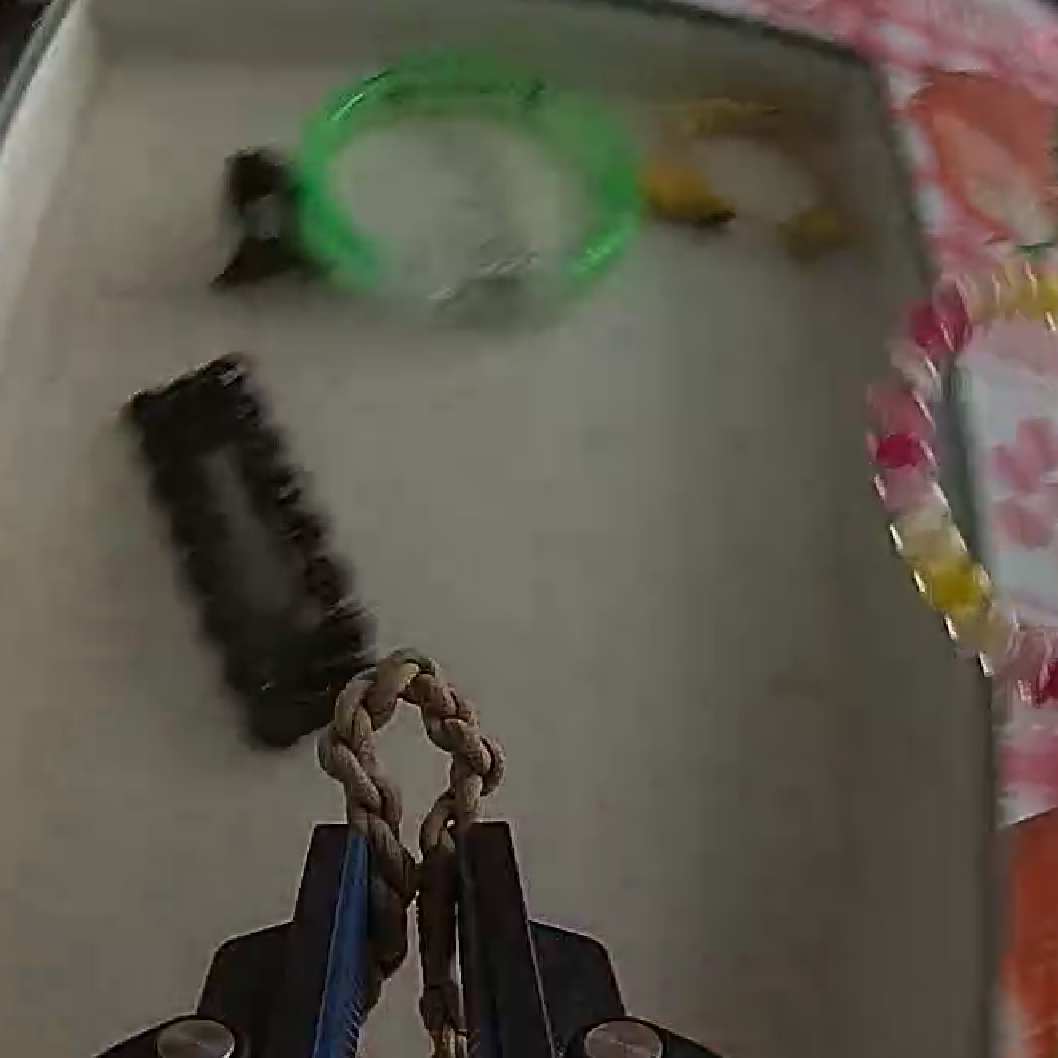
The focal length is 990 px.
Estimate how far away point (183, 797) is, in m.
0.178
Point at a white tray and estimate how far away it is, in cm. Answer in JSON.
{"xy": [621, 520], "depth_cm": 19.8}
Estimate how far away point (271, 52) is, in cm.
22.8
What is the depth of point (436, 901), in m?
0.122
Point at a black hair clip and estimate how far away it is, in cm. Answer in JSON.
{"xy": [264, 578], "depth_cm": 18.3}
